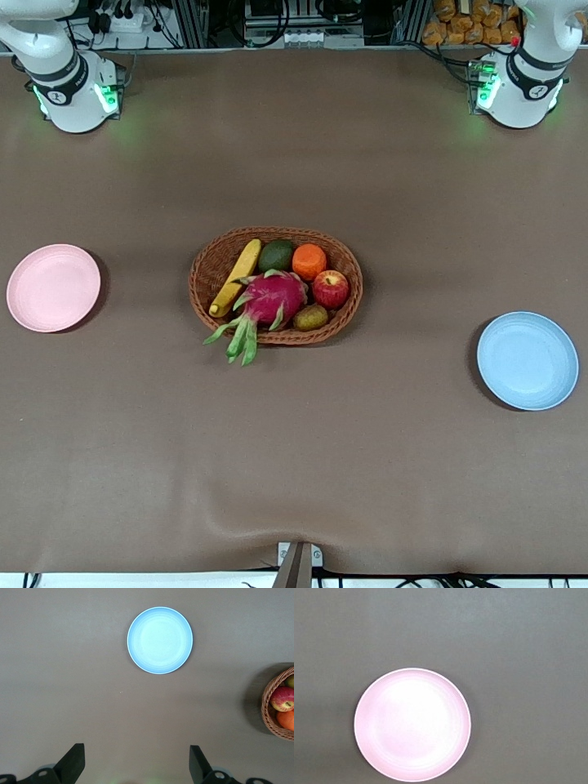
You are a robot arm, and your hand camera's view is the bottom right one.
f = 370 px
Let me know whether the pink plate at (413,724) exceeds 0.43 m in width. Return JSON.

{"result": false}

